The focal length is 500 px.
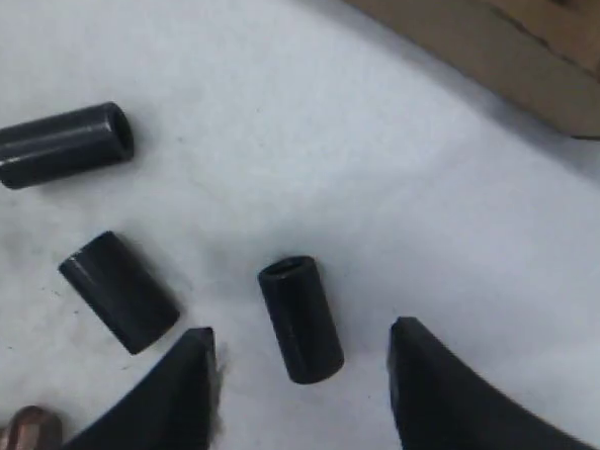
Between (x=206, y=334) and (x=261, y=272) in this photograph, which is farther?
(x=261, y=272)

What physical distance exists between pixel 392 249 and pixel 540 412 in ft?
0.24

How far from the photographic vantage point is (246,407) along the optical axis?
0.16m

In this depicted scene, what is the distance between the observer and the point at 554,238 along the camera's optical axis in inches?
5.96

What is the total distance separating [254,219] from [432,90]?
6.4 cm

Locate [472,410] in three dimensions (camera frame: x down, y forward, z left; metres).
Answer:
(0.028, 0.077, -0.026)

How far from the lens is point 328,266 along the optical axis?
0.499 feet

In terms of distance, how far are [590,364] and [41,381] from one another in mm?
174

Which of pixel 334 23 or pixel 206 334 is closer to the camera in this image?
pixel 206 334

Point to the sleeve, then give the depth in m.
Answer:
(300, 318), 0.142 m

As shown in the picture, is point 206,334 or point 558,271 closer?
point 206,334

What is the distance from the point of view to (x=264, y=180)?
14.6 centimetres

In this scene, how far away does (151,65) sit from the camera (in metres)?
0.14

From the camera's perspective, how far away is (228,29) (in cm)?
13.7

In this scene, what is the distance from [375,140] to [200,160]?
2.04 inches

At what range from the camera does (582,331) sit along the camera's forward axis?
0.518ft

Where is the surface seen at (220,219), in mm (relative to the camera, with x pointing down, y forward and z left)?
(-2, 149, 24)

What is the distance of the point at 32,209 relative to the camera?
147 millimetres
